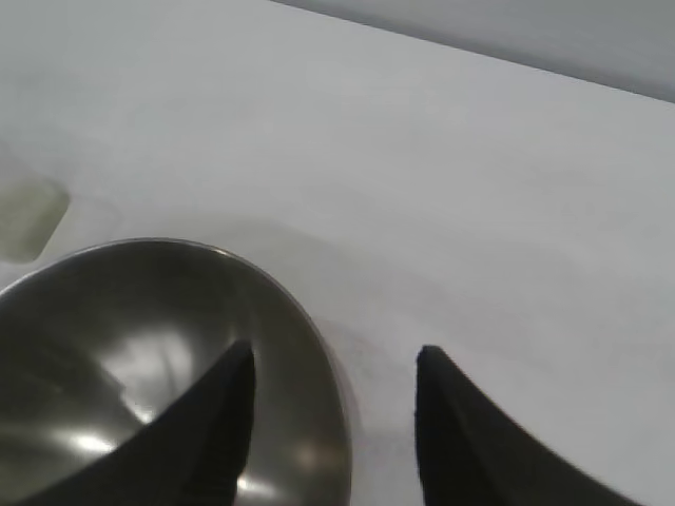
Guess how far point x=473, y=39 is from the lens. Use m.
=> about 0.471 m
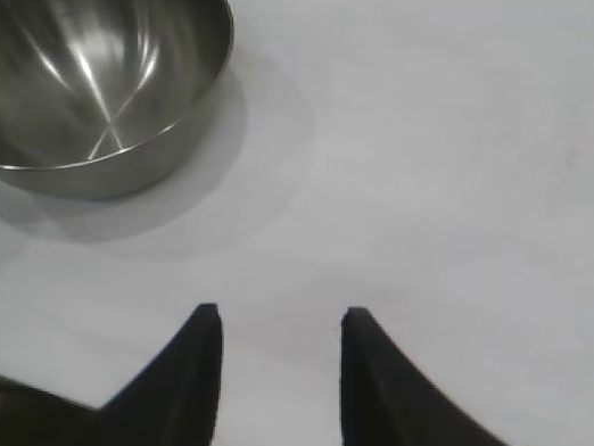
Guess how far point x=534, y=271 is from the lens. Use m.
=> about 0.356 m
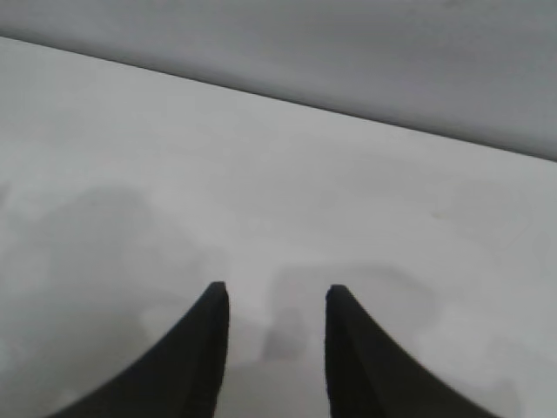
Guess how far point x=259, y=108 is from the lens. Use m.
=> about 0.336 m
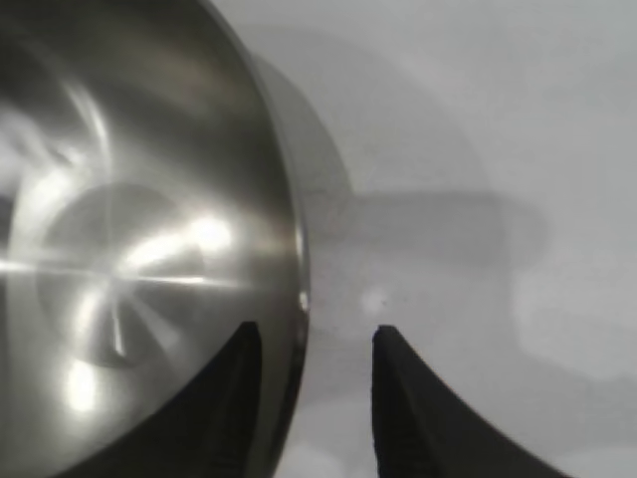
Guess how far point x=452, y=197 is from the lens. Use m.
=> about 0.204 m
